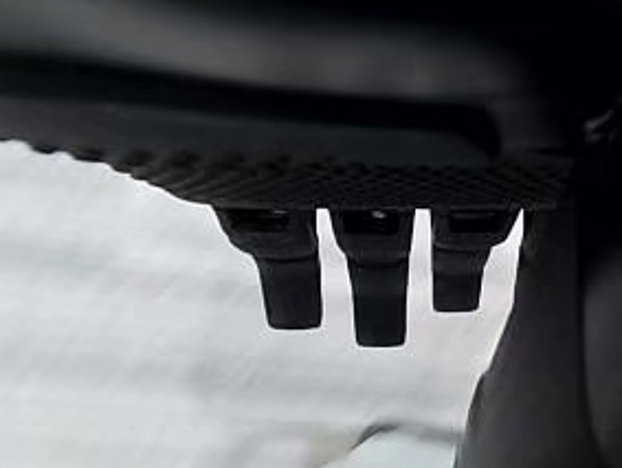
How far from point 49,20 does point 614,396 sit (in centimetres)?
5.9

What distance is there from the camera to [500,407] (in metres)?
0.082

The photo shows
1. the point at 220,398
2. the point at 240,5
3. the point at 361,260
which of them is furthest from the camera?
the point at 220,398

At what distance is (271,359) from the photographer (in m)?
0.538

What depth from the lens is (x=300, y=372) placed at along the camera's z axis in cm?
53.5

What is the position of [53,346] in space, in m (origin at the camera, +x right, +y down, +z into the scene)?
(-0.187, 0.086, 0.545)

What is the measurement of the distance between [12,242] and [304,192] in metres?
0.514

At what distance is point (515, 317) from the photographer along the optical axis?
0.265ft

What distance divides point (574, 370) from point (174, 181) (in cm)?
5.6

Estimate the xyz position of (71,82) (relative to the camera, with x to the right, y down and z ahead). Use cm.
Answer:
(-2.1, -1.4, 6.8)

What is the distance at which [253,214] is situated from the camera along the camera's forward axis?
0.115m

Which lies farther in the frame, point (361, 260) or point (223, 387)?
point (223, 387)

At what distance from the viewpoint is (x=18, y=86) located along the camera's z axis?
0.226ft

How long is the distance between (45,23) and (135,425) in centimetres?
51.2

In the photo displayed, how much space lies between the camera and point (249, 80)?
64 millimetres

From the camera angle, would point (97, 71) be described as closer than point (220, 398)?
Yes

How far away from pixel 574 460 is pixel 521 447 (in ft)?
0.035

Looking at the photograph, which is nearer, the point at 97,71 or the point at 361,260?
the point at 97,71

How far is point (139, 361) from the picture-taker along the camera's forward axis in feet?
1.779

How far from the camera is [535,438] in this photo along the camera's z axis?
0.070 meters

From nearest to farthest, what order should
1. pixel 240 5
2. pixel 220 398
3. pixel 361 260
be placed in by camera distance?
pixel 240 5 < pixel 361 260 < pixel 220 398

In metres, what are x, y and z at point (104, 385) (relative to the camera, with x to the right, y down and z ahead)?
(-0.152, 0.116, 0.540)
